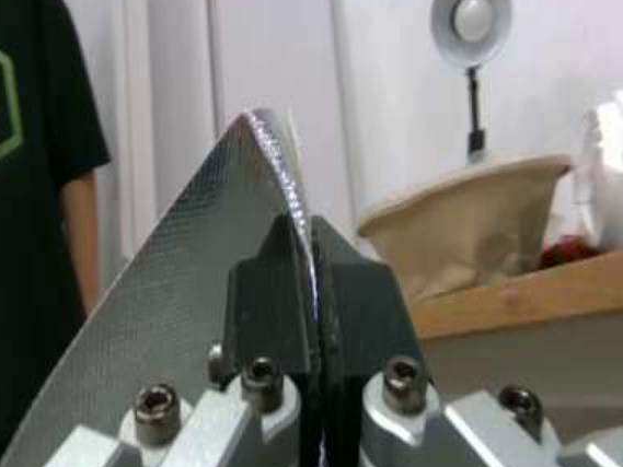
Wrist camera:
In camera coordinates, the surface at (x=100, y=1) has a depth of 4.1 feet.
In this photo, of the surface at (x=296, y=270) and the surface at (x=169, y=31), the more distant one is the surface at (x=169, y=31).
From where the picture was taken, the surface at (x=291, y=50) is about 5.1 feet away.
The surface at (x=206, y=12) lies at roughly 4.8 feet from the camera.
